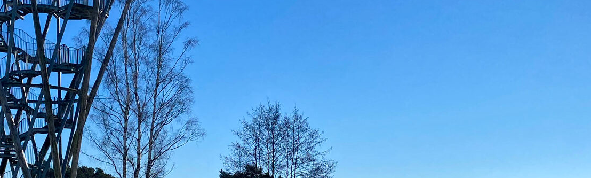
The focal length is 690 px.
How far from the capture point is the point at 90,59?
2167 centimetres

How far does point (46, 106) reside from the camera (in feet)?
69.2

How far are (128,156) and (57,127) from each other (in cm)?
250

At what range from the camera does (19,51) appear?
21.5m

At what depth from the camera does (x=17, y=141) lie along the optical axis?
2084cm

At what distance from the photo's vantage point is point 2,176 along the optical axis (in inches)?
893

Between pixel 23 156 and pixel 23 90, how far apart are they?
9.06 ft

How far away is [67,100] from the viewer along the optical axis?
2245 cm

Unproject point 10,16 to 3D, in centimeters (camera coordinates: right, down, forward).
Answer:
(-906, -230, 2141)

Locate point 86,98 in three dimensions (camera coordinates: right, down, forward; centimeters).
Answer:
(-675, 29, 2179)

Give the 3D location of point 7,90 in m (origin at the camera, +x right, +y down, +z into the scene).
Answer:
(-9.54, 0.03, 22.20)

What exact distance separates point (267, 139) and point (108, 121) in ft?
19.5

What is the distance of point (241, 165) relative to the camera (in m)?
20.7

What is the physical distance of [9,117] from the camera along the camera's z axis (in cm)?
2071

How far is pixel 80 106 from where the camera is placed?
855 inches

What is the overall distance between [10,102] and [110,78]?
11.0 ft

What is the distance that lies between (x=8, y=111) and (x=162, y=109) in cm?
494

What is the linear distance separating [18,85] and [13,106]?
98cm
